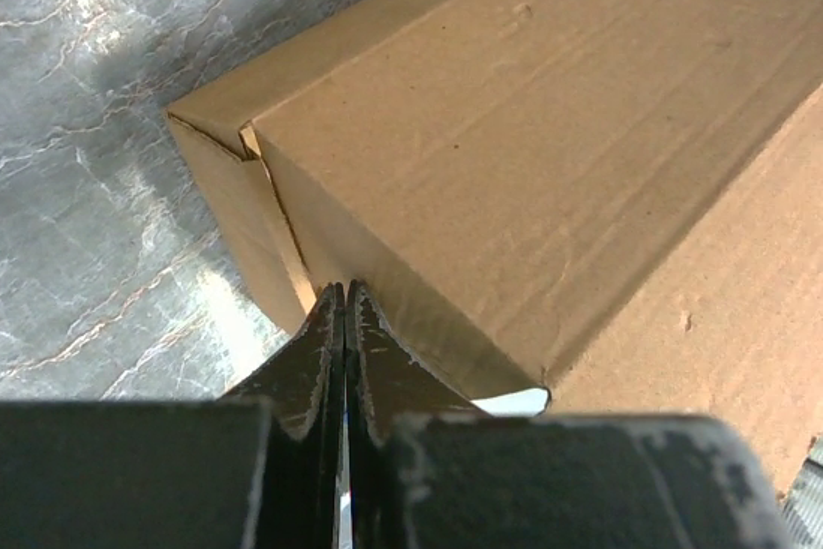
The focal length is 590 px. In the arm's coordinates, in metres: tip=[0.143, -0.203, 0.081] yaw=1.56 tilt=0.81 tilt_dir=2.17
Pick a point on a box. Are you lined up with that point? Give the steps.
Box: pixel (555, 140)
Spot straight below the gripper: (343, 292)
Error right in the image ≈ 0.050 m
Error up in the image ≈ 0.036 m
Image right, in the arm's axes = (cos(yaw), sin(yaw)) = (cos(1.56), sin(1.56)) = (0.011, 1.000)
Image up, in the arm's axes = (-sin(yaw), cos(yaw)) = (-1.000, 0.011)
Move = error right × image right + error up × image up = 0.050 × (0.011, 1.000) + 0.036 × (-1.000, 0.011) = (-0.035, 0.050) m
New position = tip + move = (0.143, -0.203) + (-0.035, 0.050) = (0.108, -0.153) m
Distance to move = √((-0.035)² + 0.050²) = 0.061 m
Lined up (within 0.02 m)? 0.061 ≥ 0.02, so no
